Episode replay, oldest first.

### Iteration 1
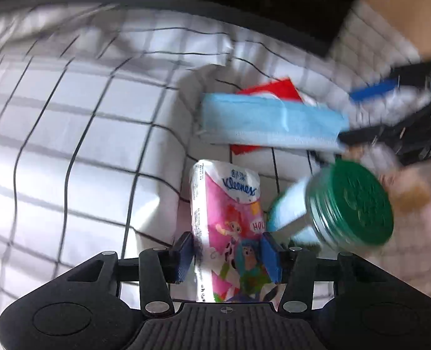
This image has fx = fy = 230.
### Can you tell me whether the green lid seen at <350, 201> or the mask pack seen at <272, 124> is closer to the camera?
the green lid

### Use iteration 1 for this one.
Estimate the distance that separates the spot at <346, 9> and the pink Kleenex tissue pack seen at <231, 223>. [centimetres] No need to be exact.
24 centimeters

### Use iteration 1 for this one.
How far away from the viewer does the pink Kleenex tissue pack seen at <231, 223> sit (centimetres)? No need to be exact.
14 centimeters


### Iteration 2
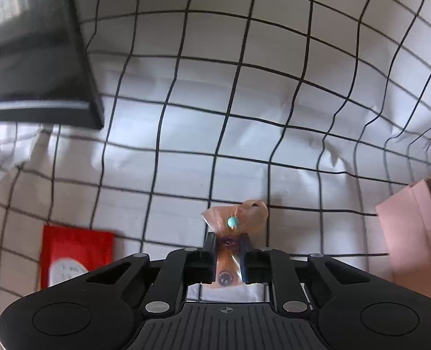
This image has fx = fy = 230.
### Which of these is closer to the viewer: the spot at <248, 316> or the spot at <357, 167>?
the spot at <248, 316>


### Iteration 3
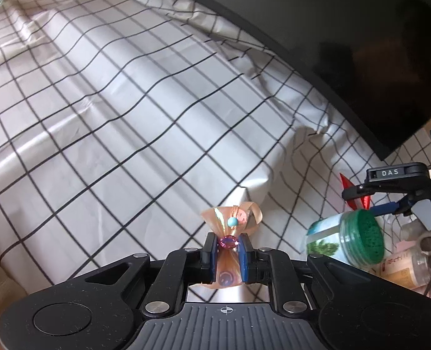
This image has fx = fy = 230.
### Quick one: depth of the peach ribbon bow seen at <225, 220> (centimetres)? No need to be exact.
14 centimeters

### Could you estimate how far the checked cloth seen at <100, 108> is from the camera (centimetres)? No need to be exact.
22 centimeters

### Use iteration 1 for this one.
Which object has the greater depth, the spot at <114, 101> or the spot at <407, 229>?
the spot at <407, 229>

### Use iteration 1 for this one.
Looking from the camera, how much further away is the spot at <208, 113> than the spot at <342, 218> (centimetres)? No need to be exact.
10 centimeters

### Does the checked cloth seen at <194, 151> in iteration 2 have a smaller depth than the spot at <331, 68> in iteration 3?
yes

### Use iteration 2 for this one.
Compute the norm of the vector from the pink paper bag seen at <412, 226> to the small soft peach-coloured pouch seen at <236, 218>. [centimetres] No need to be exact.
15 centimeters

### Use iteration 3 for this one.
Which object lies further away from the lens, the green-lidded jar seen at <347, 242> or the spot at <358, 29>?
the spot at <358, 29>

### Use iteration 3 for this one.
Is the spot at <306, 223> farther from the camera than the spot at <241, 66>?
no

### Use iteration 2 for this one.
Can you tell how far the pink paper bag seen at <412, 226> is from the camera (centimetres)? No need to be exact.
14 centimeters

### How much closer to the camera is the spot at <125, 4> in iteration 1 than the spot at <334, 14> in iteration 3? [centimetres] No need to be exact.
5 centimeters

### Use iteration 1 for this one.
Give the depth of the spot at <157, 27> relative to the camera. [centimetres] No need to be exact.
27 centimeters

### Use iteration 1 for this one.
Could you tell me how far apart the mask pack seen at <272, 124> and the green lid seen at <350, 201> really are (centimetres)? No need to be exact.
12 centimeters

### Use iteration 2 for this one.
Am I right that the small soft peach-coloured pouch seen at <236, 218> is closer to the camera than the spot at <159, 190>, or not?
yes

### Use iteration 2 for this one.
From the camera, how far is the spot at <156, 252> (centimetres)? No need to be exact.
16 centimeters

